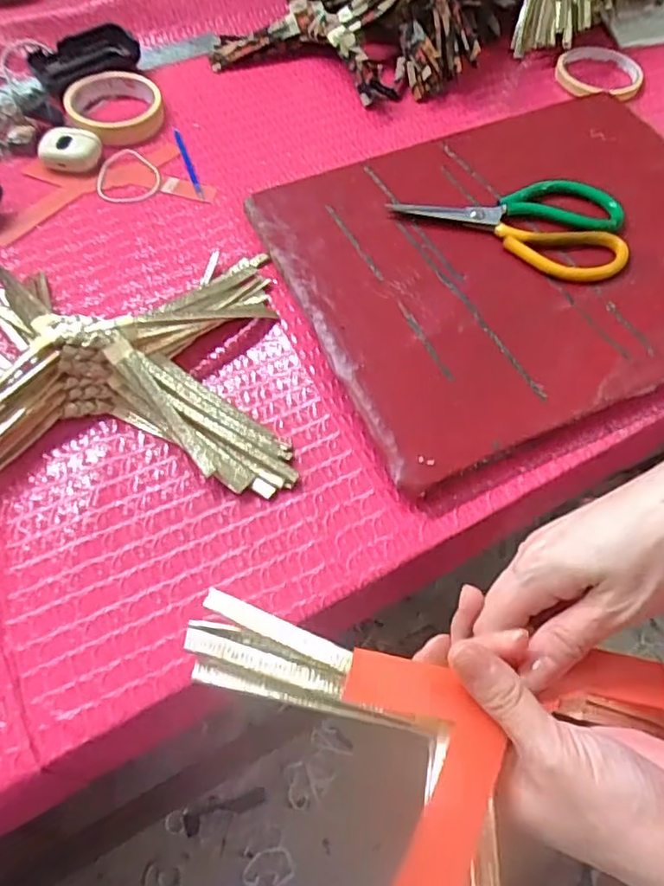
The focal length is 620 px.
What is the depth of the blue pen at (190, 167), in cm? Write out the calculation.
Edges: (175, 128), (201, 198)
Actual size parallel to the image plane: about 6.9 cm
Size in the image = sqrt((201 - 175)^2 + (198 - 128)^2) = 75 px
Depth = focal length * actual size / size in the image = 620 * 6.9 / 75 = 57.0 cm
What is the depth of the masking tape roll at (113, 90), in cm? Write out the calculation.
Edges: (63, 108), (165, 108)
Actual size parallel to the image plane: about 9.9 cm
Size in the image = 165 - 63 = 102 px
Depth = focal length * actual size / size in the image = 620 * 9.9 / 102 = 60.2 cm
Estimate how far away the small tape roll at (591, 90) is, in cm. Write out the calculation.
Edges: (554, 69), (644, 76)
Actual size parallel to the image plane: about 9.5 cm
Size in the image = sqrt((644 - 554)^2 + (76 - 69)^2) = 90 px
Depth = focal length * actual size / size in the image = 620 * 9.5 / 90 = 65.4 cm
